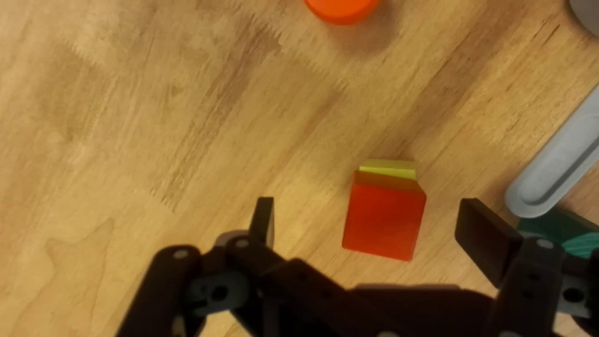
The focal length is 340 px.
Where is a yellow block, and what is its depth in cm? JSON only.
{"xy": [400, 169], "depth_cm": 17.7}
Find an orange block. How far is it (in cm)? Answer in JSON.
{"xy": [387, 199], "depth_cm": 15.6}
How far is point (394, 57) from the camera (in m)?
0.191
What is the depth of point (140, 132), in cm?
22.5
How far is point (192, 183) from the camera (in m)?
0.227
